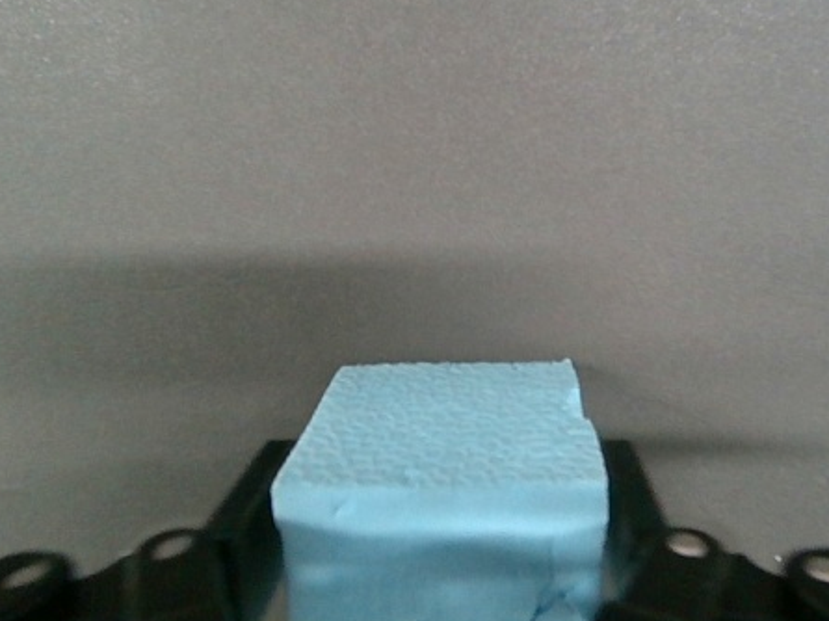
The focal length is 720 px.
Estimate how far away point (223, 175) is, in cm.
17.3
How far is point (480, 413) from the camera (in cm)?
15.0
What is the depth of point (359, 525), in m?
0.12
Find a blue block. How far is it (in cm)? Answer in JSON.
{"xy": [439, 523], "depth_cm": 12.3}
